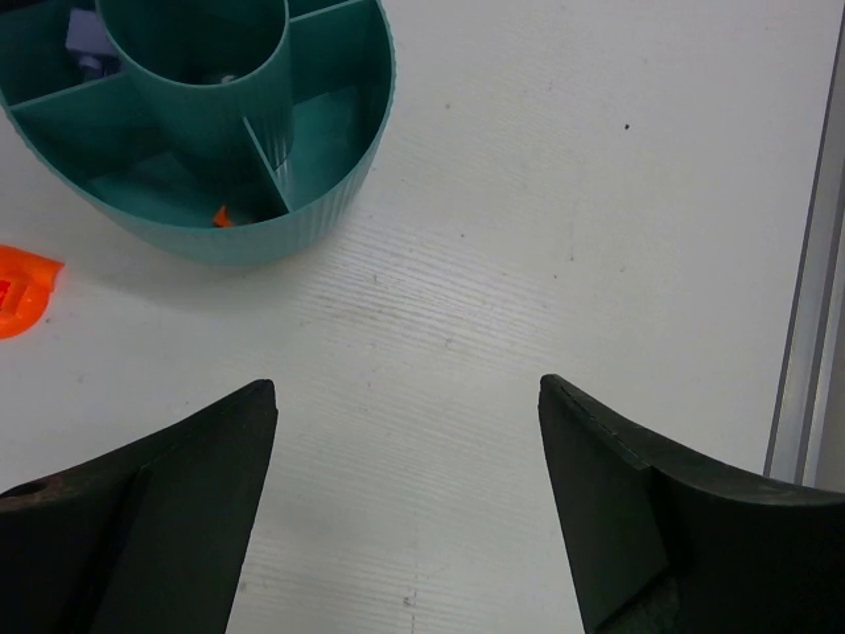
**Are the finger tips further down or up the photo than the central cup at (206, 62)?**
In the photo, the finger tips appear further down.

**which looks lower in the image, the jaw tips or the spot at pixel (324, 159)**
The jaw tips are lower in the image.

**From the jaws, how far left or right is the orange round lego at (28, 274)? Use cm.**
19.1 cm to the left, roughly.

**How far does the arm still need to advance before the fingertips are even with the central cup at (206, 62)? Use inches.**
Around 7.1 in to go.

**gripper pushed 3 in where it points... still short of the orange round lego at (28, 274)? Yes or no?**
yes

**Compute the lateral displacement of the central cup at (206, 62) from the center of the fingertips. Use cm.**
10.2 cm to the left to line up with the central cup at (206, 62).

